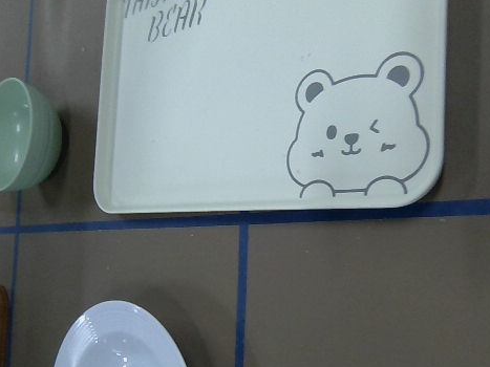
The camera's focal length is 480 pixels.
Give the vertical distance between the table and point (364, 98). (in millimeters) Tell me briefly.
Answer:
It's 0 millimeters up.
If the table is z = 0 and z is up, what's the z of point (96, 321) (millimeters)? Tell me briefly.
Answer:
Its height is 30 millimeters.
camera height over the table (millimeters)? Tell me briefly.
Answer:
It's 315 millimeters up.
